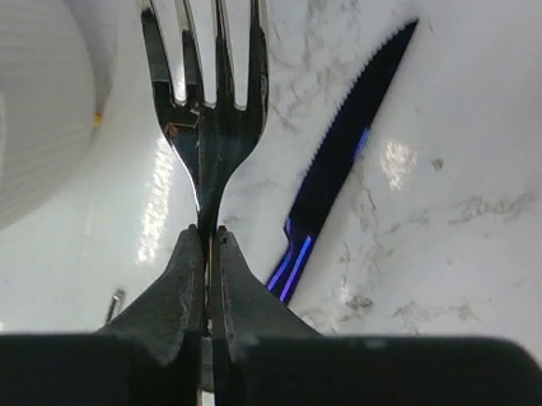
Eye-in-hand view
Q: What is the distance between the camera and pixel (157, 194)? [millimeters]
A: 271 mm
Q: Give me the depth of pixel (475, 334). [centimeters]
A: 26.6 cm
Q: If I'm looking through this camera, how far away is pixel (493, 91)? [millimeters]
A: 232 mm
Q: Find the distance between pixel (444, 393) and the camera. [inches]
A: 1.4 in
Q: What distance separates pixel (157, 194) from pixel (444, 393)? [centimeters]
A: 24.9 cm
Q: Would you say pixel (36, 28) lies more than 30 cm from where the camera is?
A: no
